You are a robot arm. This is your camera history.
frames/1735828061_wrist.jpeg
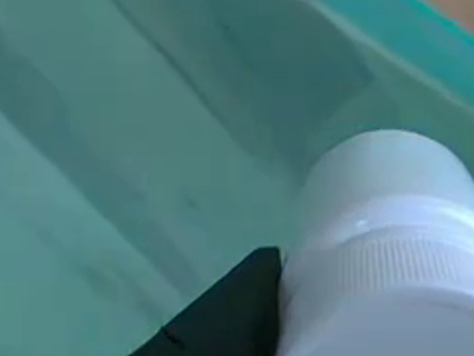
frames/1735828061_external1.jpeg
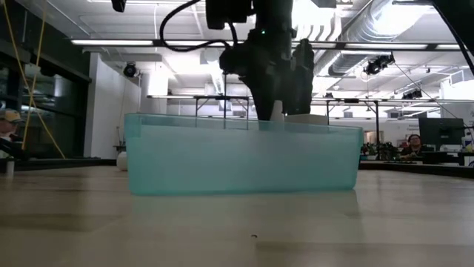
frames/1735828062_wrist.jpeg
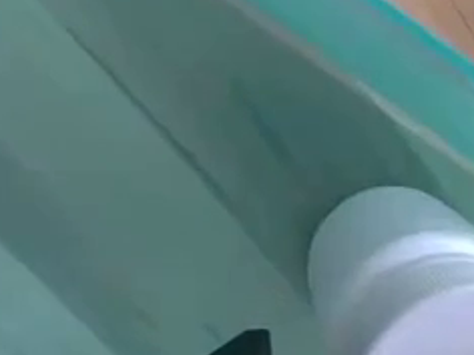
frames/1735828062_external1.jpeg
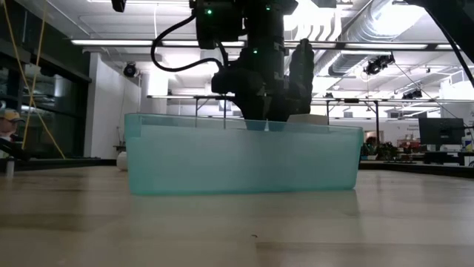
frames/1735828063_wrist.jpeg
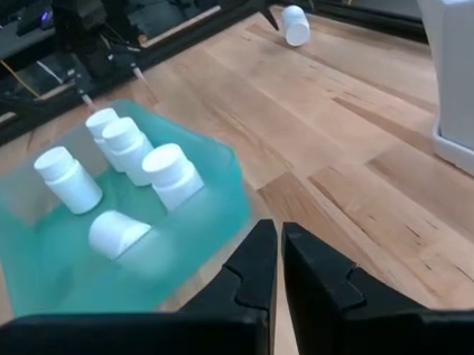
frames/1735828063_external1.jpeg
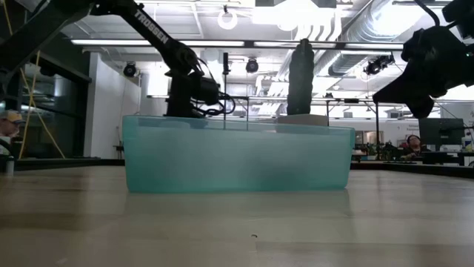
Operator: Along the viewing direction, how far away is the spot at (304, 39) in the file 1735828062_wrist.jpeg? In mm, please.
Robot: The depth is 147 mm.
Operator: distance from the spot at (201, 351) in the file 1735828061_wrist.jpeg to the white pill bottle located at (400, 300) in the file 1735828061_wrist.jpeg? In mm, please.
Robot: About 22 mm apart.
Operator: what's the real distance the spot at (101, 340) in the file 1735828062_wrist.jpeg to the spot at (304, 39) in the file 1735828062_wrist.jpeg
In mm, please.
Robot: That's roughly 84 mm.
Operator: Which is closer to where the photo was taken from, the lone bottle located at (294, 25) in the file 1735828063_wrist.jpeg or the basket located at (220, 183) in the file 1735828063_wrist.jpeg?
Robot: That would be the basket.
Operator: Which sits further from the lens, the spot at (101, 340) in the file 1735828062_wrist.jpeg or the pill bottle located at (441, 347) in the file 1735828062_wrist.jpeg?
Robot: The spot at (101, 340) in the file 1735828062_wrist.jpeg, I'd say.
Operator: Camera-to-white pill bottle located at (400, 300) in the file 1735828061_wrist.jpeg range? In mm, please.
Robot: Depth: 67 mm.
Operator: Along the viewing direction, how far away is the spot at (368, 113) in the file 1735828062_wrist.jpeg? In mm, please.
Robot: Roughly 148 mm.
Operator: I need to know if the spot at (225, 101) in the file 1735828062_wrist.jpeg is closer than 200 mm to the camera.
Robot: yes
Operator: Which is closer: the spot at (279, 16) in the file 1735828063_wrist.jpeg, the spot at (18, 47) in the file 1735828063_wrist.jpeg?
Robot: The spot at (279, 16) in the file 1735828063_wrist.jpeg is closer.
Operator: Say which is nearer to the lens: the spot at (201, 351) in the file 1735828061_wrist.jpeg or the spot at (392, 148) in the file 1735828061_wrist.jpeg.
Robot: the spot at (201, 351) in the file 1735828061_wrist.jpeg
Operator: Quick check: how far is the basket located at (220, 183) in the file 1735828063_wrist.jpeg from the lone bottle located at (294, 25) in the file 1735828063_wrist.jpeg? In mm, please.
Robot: Estimated: 368 mm.
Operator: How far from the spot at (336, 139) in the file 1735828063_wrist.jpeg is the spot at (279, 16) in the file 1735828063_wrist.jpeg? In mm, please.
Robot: Close to 424 mm.
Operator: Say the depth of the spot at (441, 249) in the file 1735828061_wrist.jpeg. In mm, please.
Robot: 75 mm from the camera.
